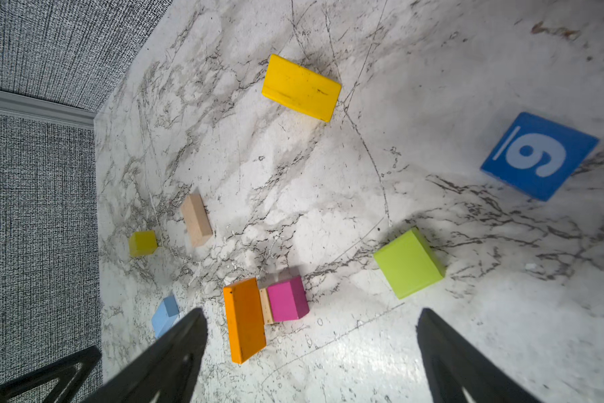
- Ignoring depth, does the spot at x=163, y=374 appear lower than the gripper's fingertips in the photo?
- Yes.
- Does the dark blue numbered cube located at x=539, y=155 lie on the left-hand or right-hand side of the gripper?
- The answer is right.
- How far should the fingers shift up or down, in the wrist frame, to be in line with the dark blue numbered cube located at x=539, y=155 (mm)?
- Should be 55 millimetres up.
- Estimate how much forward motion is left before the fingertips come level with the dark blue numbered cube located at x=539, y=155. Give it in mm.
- 38 millimetres along the approach axis.
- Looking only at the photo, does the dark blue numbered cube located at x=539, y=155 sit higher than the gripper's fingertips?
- Yes.
